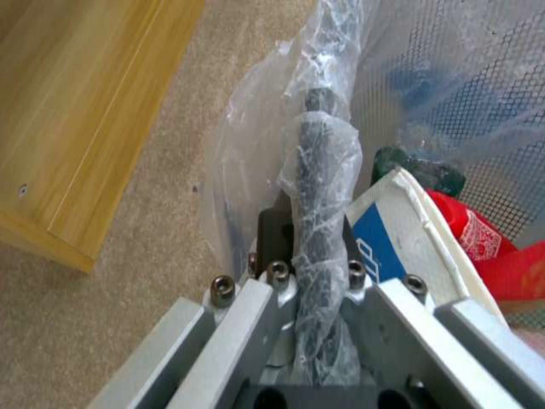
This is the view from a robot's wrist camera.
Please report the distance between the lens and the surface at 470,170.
Approx. 20.1 cm.
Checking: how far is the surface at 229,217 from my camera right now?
Approx. 16.3 cm.
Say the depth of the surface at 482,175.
Approx. 19.8 cm.
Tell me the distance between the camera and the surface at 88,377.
Approx. 34.8 cm.
